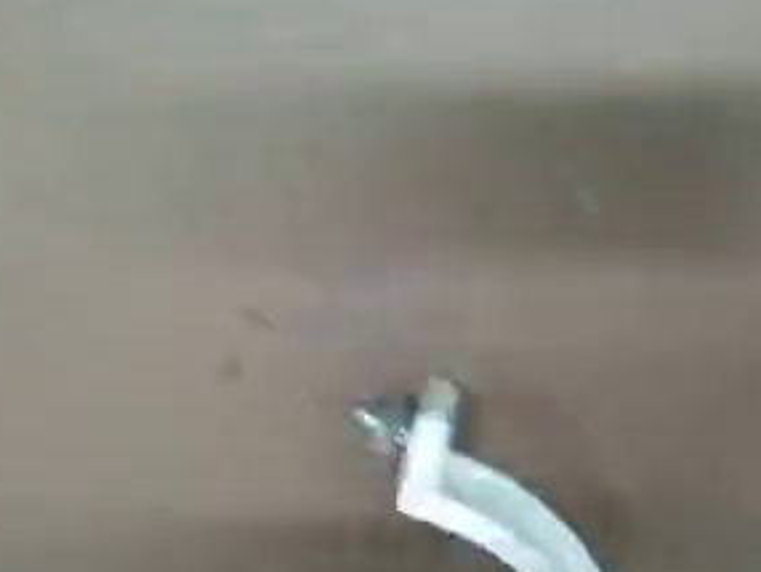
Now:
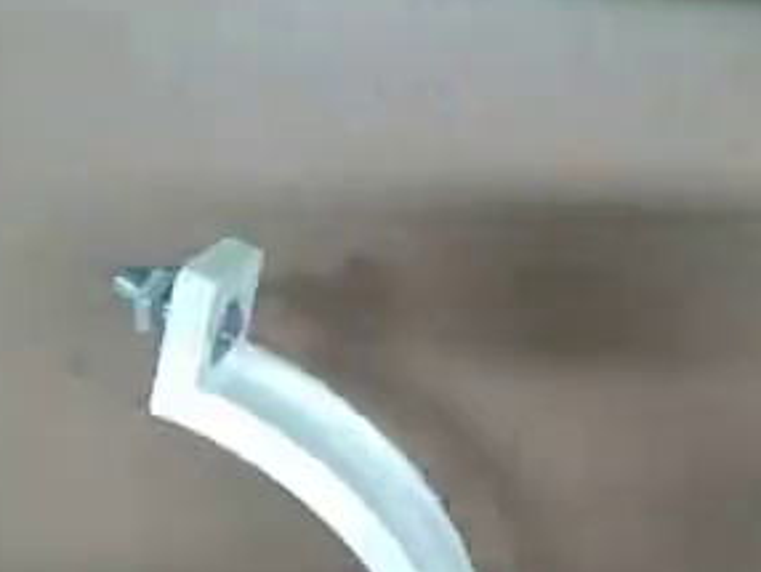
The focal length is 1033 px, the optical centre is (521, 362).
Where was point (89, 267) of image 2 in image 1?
[247, 232]
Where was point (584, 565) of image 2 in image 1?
[727, 489]
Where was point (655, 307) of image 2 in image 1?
out of view
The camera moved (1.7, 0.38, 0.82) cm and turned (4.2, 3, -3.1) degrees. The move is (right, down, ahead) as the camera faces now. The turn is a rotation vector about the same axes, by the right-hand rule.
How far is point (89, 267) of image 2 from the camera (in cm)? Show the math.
Same point in image 1: (247, 232)
Lens distortion: small
Corrected for the turn = (247, 232) rotated by (-4.2, -3, 3.1) degrees = (196, 291)
Parallax in x = 196 − 89 = 107 px
Pixels from centre = 196 − 521 = -325 px
Depth = (focal length × move right − pixels from centre × move ahead) ÷ parallax = (1033 × 1.7 − (-325) × 0.82) ÷ 107 = (1756.1 − (-266.5)) ÷ 107 = 2022.6 ÷ 107 = 18.9 cm
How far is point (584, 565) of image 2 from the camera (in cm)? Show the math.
Same point in image 1: (727, 489)
Lens distortion: small
Corrected for the turn = (727, 489) rotated by (-4.2, -3, 3.1) degrees = (664, 575)
Parallax in x = 664 − 584 = 80 px
Pixels from centre = 664 − 521 = 143 px
Depth = (focal length × move right − pixels from centre × move ahead) ÷ parallax = (1033 × 1.7 − 143 × 0.82) ÷ 80 = (1756.1 − 117.26) ÷ 80 = 1638.84 ÷ 80 = 20.5 cm
